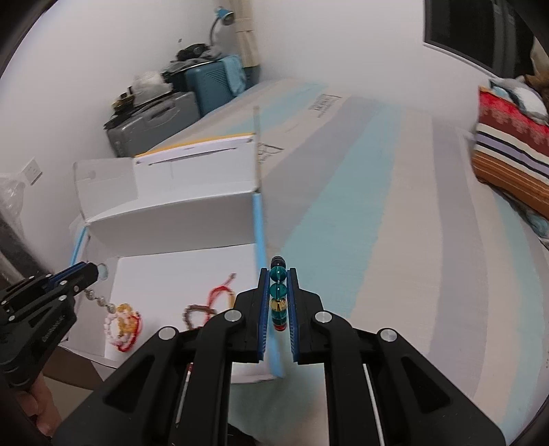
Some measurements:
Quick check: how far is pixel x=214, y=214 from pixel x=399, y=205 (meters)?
0.400 meters.

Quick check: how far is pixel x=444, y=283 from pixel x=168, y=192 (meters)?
0.653 meters.

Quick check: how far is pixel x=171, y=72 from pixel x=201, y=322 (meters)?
1.124 meters.

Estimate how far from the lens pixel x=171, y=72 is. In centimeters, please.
76.2 centimeters.

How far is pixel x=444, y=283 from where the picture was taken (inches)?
11.6 inches.

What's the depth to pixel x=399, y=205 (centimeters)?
43.8 centimeters.

